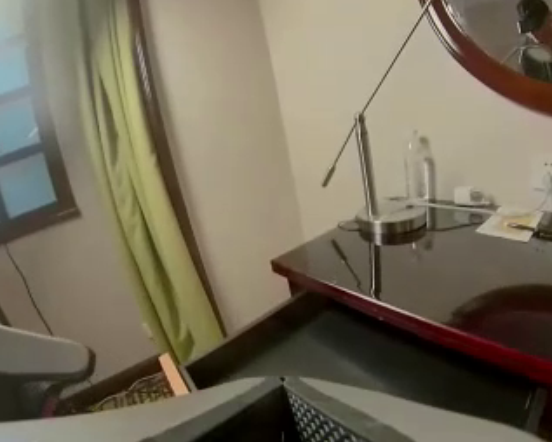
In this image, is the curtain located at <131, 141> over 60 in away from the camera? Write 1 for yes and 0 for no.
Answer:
0
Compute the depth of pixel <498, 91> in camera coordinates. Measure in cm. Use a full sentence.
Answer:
The distance between the lens and pixel <498, 91> is 53.4 cm.
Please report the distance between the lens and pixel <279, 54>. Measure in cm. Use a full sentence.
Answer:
Pixel <279, 54> lies at roughly 114.0 cm from the camera.
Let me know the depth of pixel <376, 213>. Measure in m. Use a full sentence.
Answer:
The camera is separated from pixel <376, 213> by 0.653 m.
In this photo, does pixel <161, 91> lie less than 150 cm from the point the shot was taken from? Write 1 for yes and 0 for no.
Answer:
1
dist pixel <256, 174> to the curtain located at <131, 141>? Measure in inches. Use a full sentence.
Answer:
The Euclidean distance from pixel <256, 174> to the curtain located at <131, 141> measures 21.9 in.
